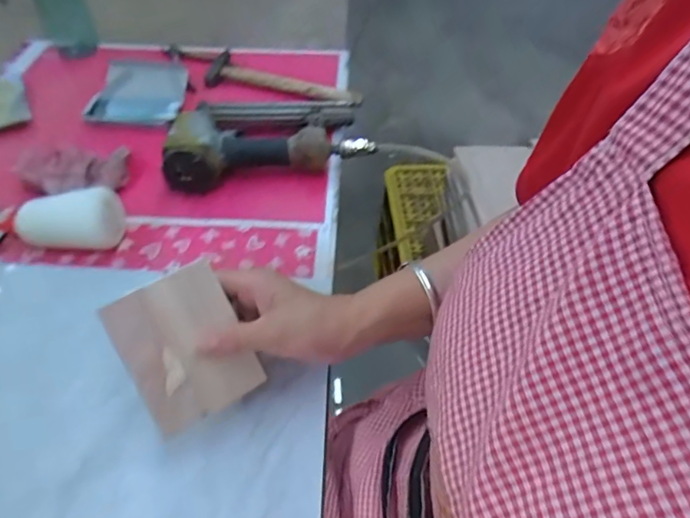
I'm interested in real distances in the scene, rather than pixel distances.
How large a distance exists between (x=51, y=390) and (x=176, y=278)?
15.5cm

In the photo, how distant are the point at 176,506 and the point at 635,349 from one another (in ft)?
1.037

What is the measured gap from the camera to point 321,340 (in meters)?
0.359

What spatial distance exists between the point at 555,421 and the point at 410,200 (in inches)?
38.51

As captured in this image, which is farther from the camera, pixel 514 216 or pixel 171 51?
pixel 171 51

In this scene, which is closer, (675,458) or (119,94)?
(675,458)

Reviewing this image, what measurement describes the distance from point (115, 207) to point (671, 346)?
507mm

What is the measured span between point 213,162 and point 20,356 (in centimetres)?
27.4

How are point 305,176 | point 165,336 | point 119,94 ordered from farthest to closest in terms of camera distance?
point 119,94 > point 305,176 > point 165,336

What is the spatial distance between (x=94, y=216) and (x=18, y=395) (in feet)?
0.638

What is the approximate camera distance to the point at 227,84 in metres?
0.730

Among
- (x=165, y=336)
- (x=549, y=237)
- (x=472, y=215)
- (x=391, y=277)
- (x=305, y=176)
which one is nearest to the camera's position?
(x=549, y=237)

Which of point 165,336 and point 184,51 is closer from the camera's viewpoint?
point 165,336

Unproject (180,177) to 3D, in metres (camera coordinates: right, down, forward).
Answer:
(-0.190, -0.095, 0.541)

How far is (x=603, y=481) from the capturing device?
0.156 metres

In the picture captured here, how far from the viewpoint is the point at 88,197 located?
0.490 meters

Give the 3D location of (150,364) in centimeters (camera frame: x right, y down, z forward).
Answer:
(-14.3, 7.7, 34.2)

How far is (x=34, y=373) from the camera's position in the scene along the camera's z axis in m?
0.392

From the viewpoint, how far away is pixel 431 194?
3.784 feet

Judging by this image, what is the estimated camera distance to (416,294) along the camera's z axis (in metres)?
0.385

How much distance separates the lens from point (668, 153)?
0.179 metres

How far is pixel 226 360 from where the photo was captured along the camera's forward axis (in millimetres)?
361

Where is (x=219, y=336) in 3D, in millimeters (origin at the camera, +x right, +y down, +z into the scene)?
(-95, 58, 355)
